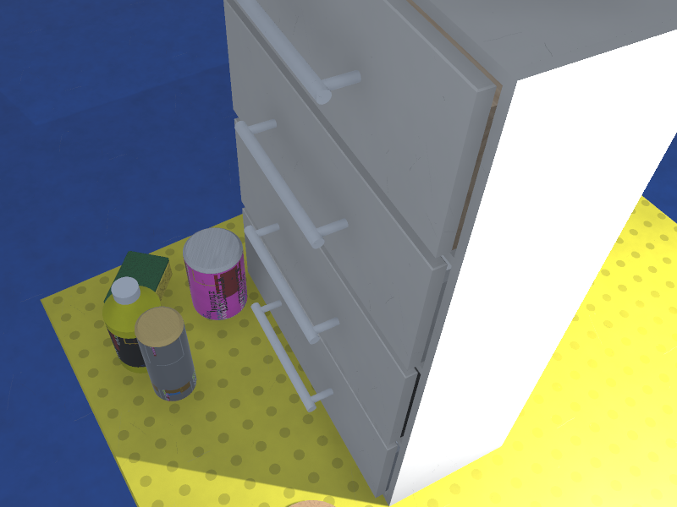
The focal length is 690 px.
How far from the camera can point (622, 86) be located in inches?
14.66

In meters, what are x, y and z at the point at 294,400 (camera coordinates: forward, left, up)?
(0.848, 0.054, -0.182)

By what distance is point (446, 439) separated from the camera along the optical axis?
692mm

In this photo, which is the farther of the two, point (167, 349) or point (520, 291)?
point (167, 349)

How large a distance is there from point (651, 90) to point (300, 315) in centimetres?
37.6

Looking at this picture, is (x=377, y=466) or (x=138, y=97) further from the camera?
(x=138, y=97)

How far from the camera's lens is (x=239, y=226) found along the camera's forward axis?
1024 mm

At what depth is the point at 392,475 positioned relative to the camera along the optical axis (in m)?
0.74

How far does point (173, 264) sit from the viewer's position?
973 millimetres

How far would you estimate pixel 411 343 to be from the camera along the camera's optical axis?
20.43 inches

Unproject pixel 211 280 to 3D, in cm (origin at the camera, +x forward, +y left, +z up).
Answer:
(84.5, 15.5, -3.4)

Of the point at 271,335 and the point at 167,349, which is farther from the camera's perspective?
the point at 271,335

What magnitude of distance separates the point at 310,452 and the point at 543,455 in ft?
0.91

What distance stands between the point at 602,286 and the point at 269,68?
2.041 ft

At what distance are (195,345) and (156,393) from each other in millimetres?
83

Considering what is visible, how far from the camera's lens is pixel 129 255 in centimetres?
93.2

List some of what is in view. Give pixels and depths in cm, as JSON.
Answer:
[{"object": "can", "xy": [216, 273], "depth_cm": 83.5}]

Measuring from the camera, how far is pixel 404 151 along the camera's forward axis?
0.42m
